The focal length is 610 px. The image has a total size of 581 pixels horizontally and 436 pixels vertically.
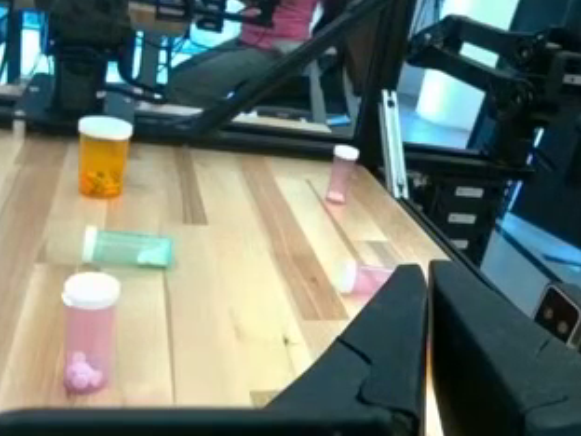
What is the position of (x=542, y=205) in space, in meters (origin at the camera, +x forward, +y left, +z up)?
(3.086, -1.349, 0.063)

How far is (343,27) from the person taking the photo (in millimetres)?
735

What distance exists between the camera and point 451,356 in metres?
0.083

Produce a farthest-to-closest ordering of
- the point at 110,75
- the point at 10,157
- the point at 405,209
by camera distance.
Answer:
the point at 110,75
the point at 405,209
the point at 10,157

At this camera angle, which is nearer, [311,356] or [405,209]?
[311,356]

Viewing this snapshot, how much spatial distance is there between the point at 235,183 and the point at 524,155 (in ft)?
1.525

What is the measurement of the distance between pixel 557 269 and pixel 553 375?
3.018 meters

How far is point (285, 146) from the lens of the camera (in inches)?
31.17

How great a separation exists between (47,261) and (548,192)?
3004mm

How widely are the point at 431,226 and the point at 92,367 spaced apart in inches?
16.40

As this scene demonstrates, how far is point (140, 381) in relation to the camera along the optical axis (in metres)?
0.365

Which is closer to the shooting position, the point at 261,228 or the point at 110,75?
the point at 261,228

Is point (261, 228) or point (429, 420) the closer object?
point (429, 420)

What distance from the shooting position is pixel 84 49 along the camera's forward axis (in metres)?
0.692

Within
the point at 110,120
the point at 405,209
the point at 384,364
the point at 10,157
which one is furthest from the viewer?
the point at 405,209

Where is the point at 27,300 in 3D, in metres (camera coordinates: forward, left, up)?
(0.419, 0.169, -0.053)

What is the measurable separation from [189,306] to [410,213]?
1.083 feet

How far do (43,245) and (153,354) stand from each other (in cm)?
15.6

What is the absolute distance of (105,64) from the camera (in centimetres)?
71.1

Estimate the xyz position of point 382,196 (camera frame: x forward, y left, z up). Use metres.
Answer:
(0.725, -0.113, 0.026)

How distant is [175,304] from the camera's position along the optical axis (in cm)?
44.3

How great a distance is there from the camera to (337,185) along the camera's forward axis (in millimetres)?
677

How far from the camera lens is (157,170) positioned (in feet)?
2.198
